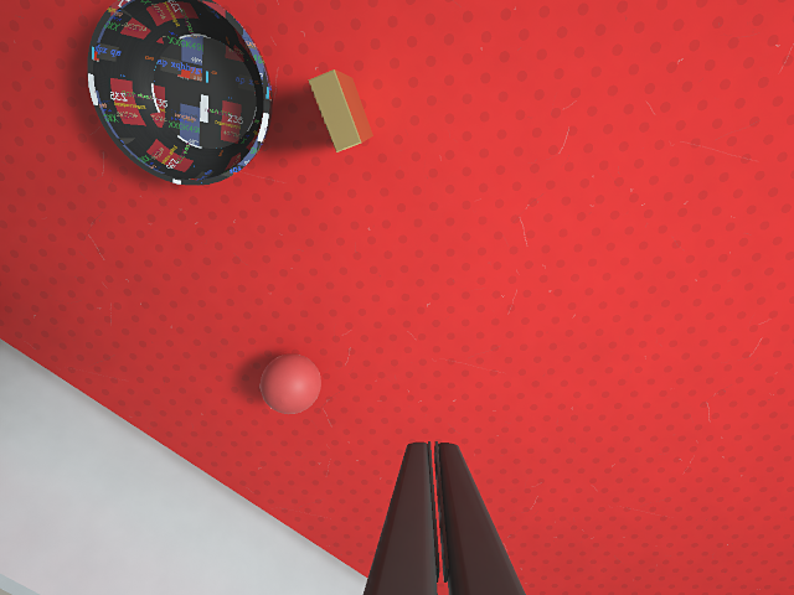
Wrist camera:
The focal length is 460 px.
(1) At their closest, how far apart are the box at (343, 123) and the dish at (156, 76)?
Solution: approx. 37 millimeters
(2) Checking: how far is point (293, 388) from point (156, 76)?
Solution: approx. 279 millimeters
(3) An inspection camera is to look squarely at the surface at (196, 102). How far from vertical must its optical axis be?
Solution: approx. 0°
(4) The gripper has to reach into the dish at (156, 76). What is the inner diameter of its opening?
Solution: approx. 122 millimeters
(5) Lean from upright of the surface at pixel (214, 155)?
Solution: approx. 39°
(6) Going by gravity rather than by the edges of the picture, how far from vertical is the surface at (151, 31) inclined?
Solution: approx. 34°
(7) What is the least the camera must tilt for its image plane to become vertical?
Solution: approx. 67°
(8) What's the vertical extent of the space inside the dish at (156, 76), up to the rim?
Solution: approx. 43 millimeters
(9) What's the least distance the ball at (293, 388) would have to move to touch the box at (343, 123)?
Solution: approx. 197 millimeters
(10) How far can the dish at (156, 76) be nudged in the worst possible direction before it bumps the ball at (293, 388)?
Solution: approx. 166 millimeters
